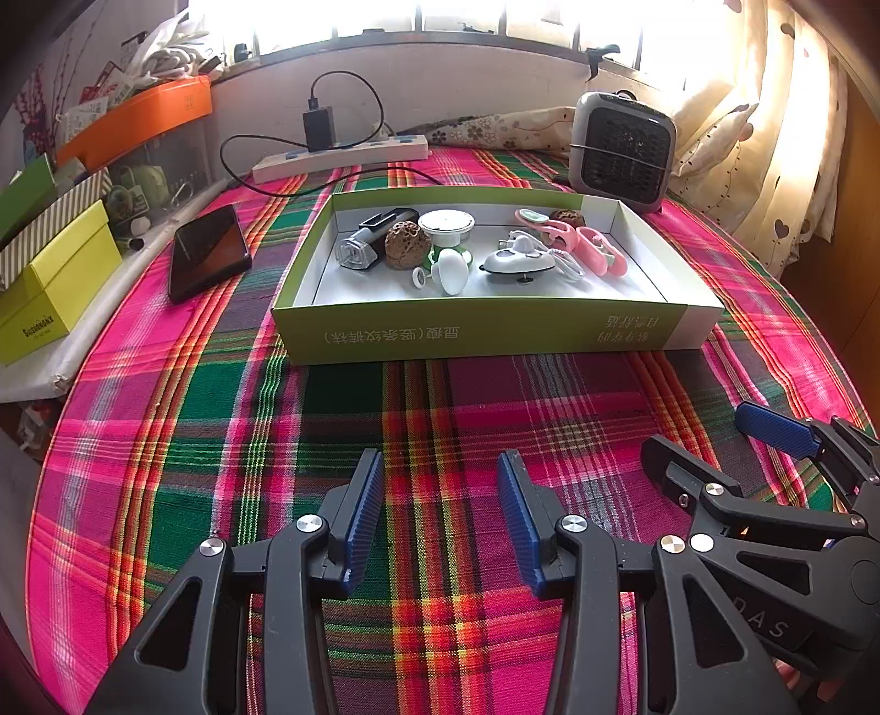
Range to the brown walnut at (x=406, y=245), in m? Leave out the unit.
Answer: 0.191
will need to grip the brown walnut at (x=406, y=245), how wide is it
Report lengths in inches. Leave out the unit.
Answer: 1.1
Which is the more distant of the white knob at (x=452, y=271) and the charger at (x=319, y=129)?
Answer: charger
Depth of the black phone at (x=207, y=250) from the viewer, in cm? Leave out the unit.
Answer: 23.1
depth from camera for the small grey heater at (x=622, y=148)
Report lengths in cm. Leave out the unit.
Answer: 26.3
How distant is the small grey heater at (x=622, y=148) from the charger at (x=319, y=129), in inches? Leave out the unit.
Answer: 15.4
